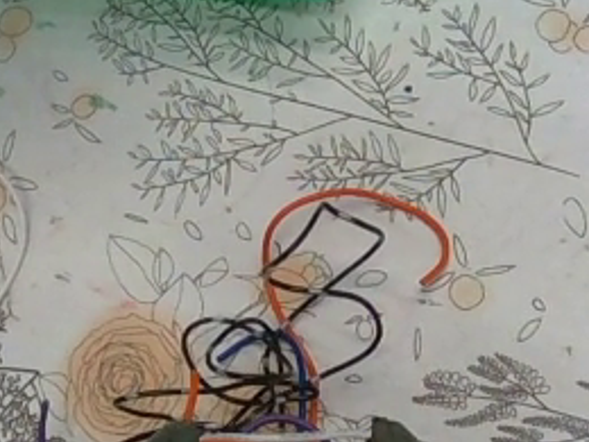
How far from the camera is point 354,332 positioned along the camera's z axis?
0.24 m

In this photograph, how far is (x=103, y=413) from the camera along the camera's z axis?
0.25 m

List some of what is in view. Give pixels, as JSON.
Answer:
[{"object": "white wire", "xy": [21, 243]}]

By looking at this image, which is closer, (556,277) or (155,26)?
(556,277)

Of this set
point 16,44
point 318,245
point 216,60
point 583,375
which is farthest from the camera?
point 16,44

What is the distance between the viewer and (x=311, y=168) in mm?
255

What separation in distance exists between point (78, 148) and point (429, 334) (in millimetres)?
123

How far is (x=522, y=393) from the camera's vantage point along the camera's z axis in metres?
0.22

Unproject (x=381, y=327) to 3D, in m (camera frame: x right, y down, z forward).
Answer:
(0.023, 0.028, 0.236)

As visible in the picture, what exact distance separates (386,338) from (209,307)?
51mm

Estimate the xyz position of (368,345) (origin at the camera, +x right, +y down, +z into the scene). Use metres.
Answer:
(0.020, 0.033, 0.235)

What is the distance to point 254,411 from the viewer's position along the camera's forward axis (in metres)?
0.24

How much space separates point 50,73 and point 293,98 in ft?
0.27

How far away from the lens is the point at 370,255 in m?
0.24

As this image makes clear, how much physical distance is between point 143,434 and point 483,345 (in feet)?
0.32

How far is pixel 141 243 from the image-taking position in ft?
0.86

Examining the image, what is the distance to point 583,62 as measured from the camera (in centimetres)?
24.3

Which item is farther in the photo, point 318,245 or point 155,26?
point 155,26
